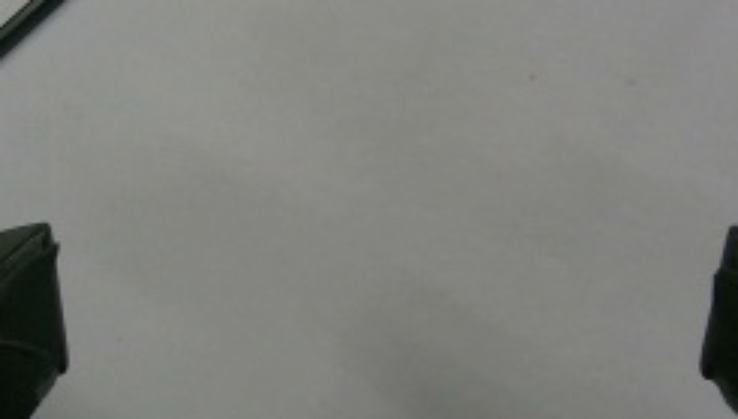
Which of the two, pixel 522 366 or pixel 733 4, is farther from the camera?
pixel 733 4

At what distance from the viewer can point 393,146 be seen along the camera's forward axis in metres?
0.18

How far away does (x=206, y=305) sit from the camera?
15.9 cm

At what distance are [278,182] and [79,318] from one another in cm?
6.1

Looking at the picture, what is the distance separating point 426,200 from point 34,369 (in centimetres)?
11.1

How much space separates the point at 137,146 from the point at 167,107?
0.01 m

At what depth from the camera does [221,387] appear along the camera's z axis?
0.500ft

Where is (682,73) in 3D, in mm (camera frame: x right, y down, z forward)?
(85, -37, 186)

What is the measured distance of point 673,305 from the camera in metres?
0.16

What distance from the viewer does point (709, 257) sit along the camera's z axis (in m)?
0.17

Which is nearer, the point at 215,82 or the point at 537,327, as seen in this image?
the point at 537,327

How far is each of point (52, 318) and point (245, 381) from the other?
76 mm

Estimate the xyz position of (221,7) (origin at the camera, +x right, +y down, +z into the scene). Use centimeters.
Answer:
(-4.4, -6.0, 19.2)

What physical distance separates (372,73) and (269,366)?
0.277ft

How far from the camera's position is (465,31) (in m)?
0.19

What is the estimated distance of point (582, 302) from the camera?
16.2 centimetres

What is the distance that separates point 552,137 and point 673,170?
0.03 meters

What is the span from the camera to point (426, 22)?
7.51 inches

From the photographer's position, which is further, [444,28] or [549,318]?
[444,28]

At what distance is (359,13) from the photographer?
192 mm

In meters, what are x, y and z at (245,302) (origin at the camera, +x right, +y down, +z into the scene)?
(-0.031, 0.023, 0.160)
